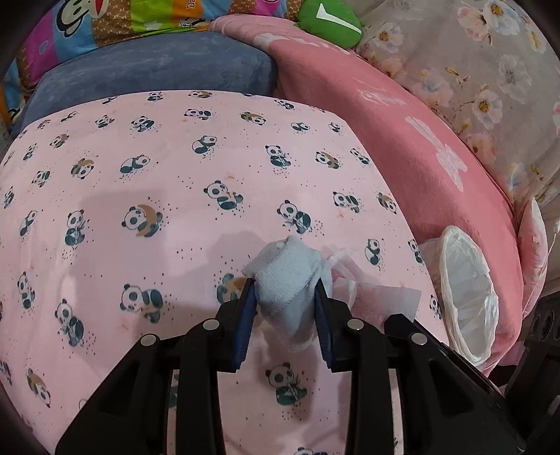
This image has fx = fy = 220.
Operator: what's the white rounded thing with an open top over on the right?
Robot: it looks like a white bin with a liner in it.
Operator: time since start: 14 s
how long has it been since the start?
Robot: it's been 14 seconds since the start.
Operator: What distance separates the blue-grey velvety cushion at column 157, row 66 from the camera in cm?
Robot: 30.3 centimetres
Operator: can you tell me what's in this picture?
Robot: a gripper's black fingers are around a crumpled, see-through whitish piece of material above a pale pink panda-print sheet, with other colorful fabrics and a white bin around it.
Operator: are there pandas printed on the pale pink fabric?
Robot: yes, lots of them
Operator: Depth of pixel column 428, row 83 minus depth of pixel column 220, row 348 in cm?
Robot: 58.2 centimetres
